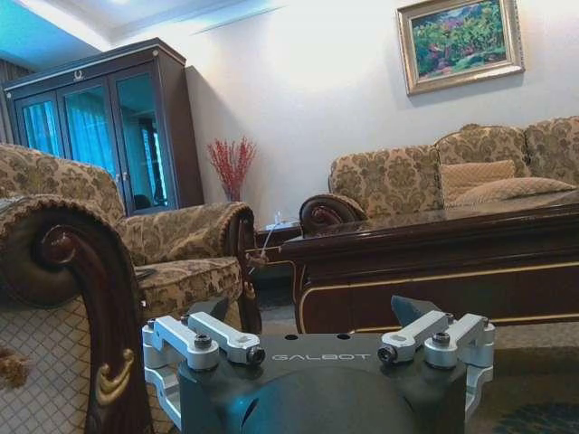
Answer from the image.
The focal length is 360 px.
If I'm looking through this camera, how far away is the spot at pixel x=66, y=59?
3.285 metres
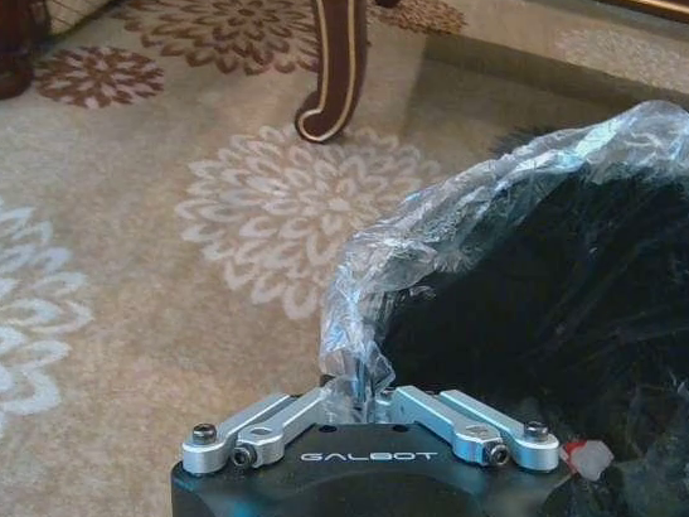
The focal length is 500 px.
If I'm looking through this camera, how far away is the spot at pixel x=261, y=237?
0.679 metres
